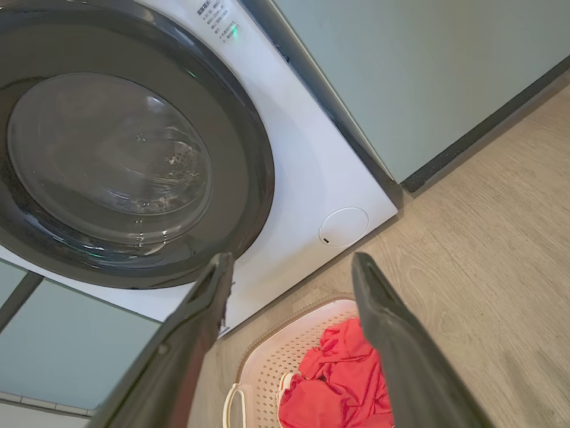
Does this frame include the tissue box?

nope

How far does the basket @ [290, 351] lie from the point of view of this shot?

55.1 centimeters

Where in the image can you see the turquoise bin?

not in view

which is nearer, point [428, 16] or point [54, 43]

point [54, 43]

